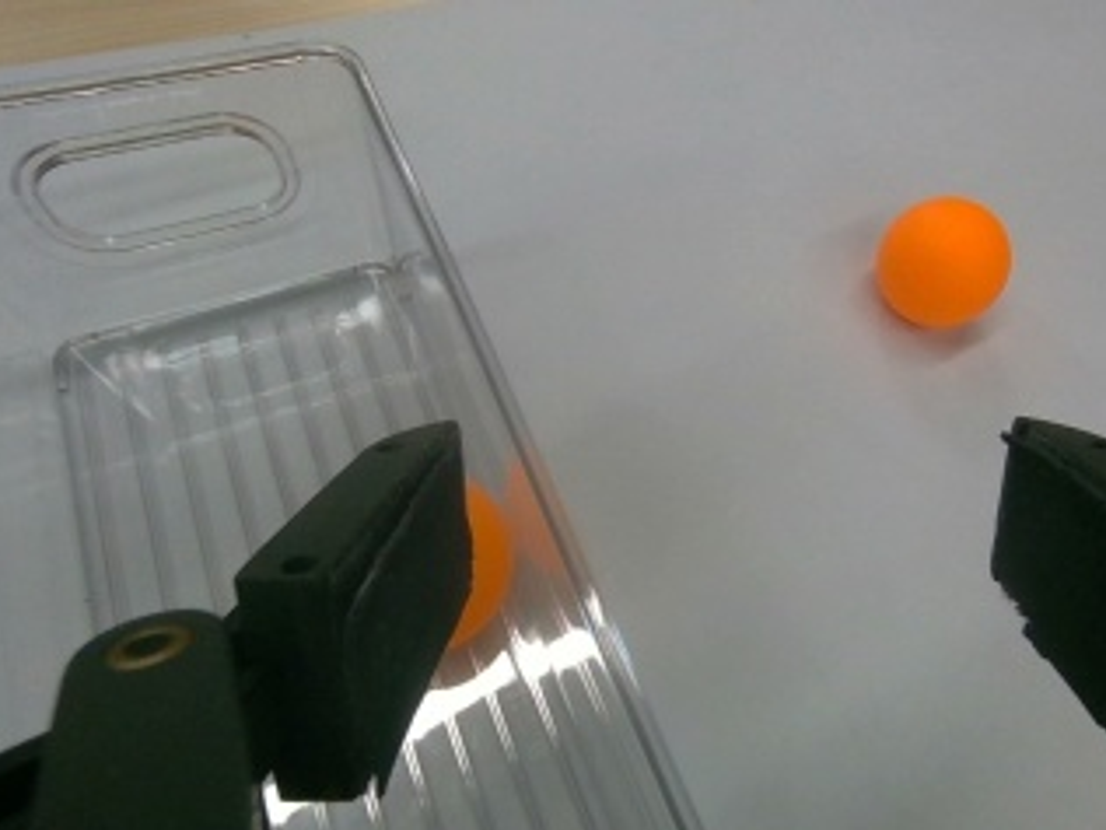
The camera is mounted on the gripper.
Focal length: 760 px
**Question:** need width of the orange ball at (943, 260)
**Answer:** 0.039 m.

